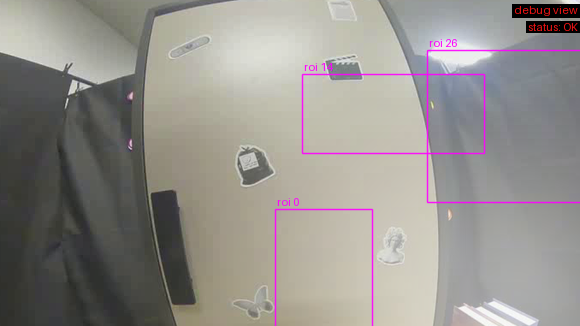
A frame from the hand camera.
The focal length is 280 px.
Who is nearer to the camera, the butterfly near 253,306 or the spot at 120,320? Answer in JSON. {"result": "butterfly near 253,306"}
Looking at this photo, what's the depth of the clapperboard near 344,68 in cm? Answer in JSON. {"result_cm": 34.0}
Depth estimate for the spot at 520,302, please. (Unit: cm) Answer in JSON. {"result_cm": 58.2}
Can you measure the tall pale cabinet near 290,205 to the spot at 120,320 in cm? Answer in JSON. {"result_cm": 109.6}
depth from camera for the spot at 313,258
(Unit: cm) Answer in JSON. {"result_cm": 30.1}
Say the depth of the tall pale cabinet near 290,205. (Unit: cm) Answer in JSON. {"result_cm": 31.1}
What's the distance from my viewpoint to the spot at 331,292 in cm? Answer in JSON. {"result_cm": 29.5}
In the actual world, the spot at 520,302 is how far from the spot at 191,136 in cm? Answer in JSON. {"result_cm": 106.5}
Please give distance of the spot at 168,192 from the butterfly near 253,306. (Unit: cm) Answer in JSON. {"result_cm": 18.8}
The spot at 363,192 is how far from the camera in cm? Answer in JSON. {"result_cm": 31.4}
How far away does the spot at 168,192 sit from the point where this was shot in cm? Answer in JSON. {"result_cm": 30.7}
